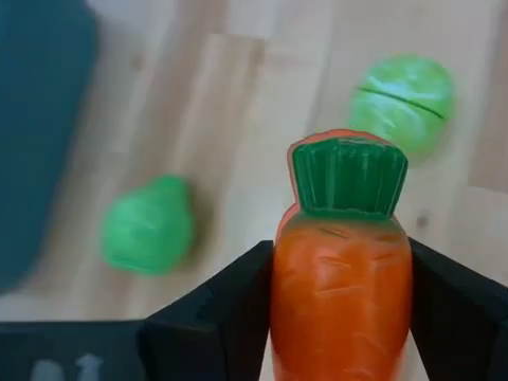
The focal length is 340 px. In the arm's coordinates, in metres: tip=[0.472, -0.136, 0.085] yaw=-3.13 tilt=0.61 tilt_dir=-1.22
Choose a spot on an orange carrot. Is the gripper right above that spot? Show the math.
Orange carrot: pixel (342, 286)
Going straight down, the gripper lands at: (333, 253)
Error right in the picture ≈ 0.007 m
Error up in the picture ≈ -0.008 m
Picture right, in the arm's axes = (cos(yaw), sin(yaw)) = (cos(-3.13), sin(-3.13)) = (-1.000, -0.012)
Picture up, in the arm's axes = (-sin(yaw), cos(yaw)) = (0.012, -1.000)
Move = error right × picture right + error up × picture up = 0.007 × (-1.000, -0.012) + (-0.008) × (0.012, -1.000) = (-0.007, 0.008) m
New position = tip + move = (0.472, -0.136) + (-0.007, 0.008) = (0.465, -0.128) m
Length of the move = √((-0.007)² + 0.008²) = 0.011 m
Lined up (within 0.02 m)? 0.011 < 0.02, so yes
